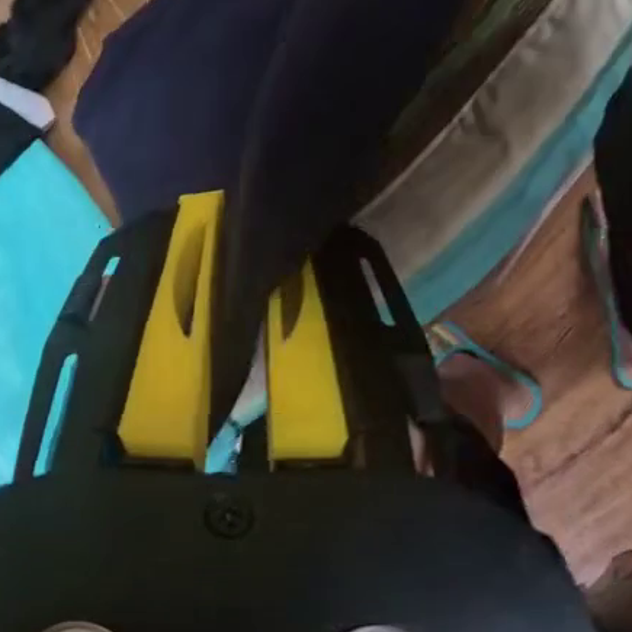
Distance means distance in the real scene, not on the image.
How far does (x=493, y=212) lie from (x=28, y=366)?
0.924ft

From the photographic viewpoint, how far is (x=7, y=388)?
226 mm

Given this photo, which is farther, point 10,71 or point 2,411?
point 10,71

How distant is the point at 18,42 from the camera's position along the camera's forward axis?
0.955 feet

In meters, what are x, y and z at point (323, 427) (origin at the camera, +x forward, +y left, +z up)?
(0.073, -0.002, -0.020)

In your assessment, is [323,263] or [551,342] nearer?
[323,263]

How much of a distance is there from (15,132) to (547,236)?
2.492 ft

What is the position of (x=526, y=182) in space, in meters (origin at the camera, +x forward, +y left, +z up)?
(0.141, -0.082, 0.045)

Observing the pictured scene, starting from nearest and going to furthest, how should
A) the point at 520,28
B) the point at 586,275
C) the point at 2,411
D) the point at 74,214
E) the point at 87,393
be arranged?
1. the point at 87,393
2. the point at 520,28
3. the point at 2,411
4. the point at 74,214
5. the point at 586,275

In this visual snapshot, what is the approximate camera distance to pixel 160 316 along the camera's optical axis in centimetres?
8.3

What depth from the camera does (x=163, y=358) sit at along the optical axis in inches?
3.03

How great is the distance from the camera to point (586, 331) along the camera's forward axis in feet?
2.086

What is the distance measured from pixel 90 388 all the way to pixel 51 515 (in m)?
0.026

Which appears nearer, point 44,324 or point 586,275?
point 44,324

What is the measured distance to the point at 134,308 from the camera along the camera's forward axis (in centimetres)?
8.1

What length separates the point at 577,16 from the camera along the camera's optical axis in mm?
116

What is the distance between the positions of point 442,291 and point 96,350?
0.135 m

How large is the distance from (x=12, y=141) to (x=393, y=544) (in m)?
0.411

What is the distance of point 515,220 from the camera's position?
15.2cm

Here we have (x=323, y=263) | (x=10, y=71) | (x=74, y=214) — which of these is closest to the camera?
(x=323, y=263)

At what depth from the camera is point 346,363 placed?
0.081 metres

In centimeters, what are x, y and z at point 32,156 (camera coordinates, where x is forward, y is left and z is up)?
(29.3, 25.8, 13.3)
